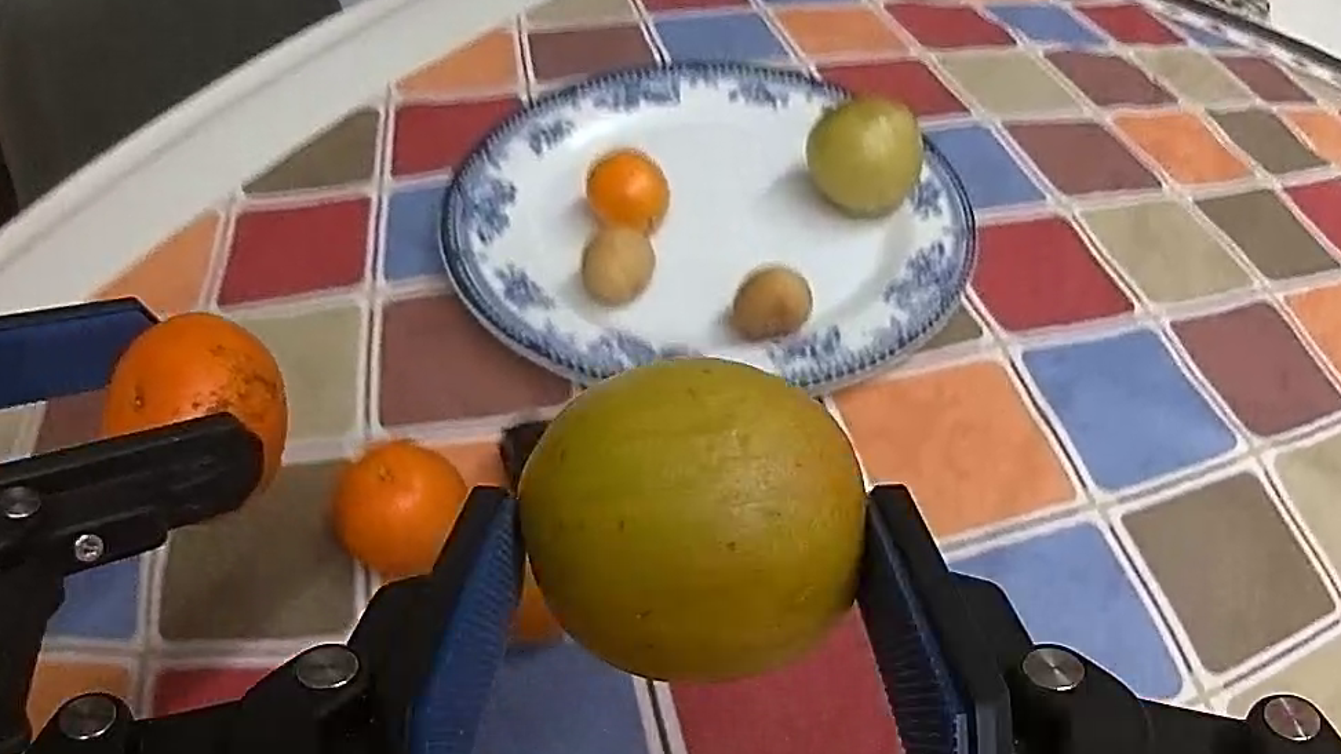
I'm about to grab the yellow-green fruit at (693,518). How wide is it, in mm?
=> Something like 45 millimeters.
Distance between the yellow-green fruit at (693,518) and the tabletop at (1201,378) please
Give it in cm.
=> Roughly 27.4 centimeters in a straight line.
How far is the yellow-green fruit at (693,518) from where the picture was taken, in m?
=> Looks like 0.099 meters.
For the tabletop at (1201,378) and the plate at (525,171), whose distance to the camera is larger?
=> the plate
